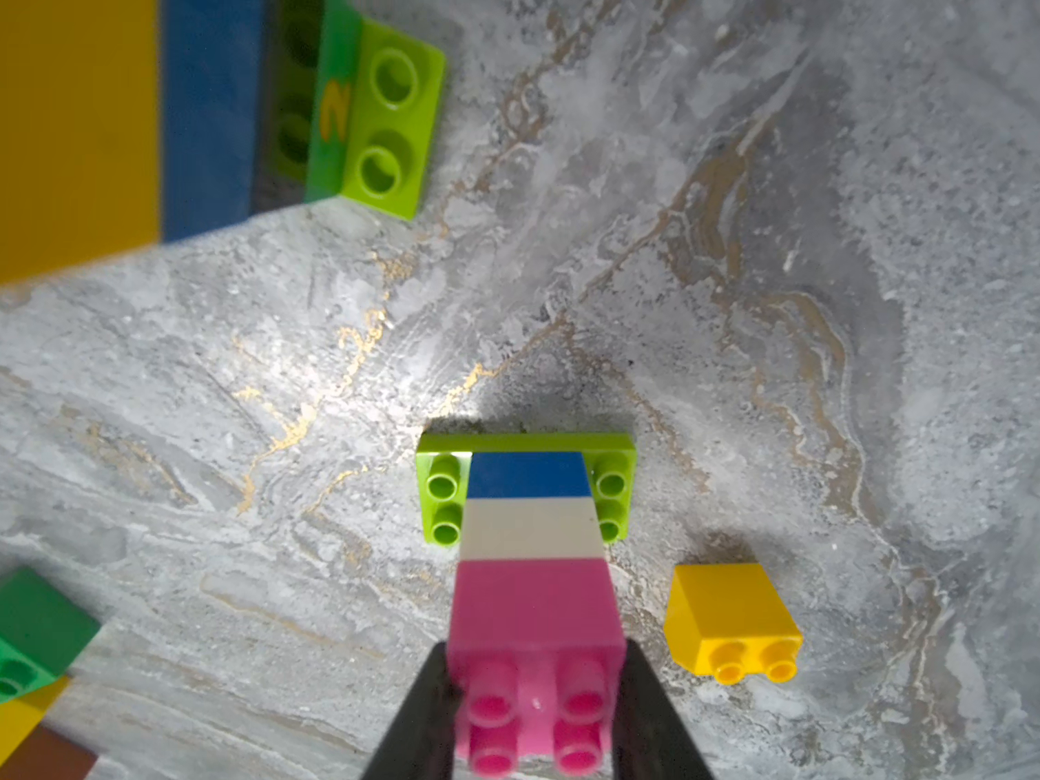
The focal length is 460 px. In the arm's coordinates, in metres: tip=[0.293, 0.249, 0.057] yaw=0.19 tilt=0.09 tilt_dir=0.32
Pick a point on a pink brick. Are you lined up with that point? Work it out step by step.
Pink brick: pixel (538, 644)
Where the gripper would land: (542, 669)
Error right in the image ≈ -0.001 m
Error up in the image ≈ 0.020 m
Image right, in the arm's axes = (cos(yaw), sin(yaw)) = (cos(0.19), sin(0.19)) = (0.982, 0.189)
Image up, in the arm's axes = (-sin(yaw), cos(yaw)) = (-0.189, 0.982)
Move = error right · image right + error up · image up = -0.001 · (0.982, 0.189) + 0.020 · (-0.189, 0.982) = (-0.005, 0.019) m
New position = tip + move = (0.293, 0.249) + (-0.005, 0.019) = (0.288, 0.268) m
Distance to move = √((-0.005)² + 0.019²) = 0.01965 m
Lined up (within 0.02 m)? 0.01965 < 0.02, so yes
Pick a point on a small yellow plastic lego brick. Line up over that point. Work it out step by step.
Small yellow plastic lego brick: pixel (731, 630)
Where the gripper would land: (542, 669)
Error right in the image ≈ 0.060 m
Error up in the image ≈ -0.031 m, ignoring height (the point only appears above the landing spot because of the viewpoint)
Image right, in the arm's axes = (cos(yaw), sin(yaw)) = (cos(0.19), sin(0.19)) = (0.982, 0.189)
Image up, in the arm's axes = (-sin(yaw), cos(yaw)) = (-0.189, 0.982)
Move = error right · image right + error up · image up = 0.060 · (0.982, 0.189) + (-0.031) · (-0.189, 0.982) = (0.065, -0.019) m
New position = tip + move = (0.293, 0.249) + (0.065, -0.019) = (0.358, 0.230) m
Distance to move = √(0.065² + (-0.019)²) = 0.068 m
Lined up already (within 0.02 m)? 0.068 ≥ 0.02, so no
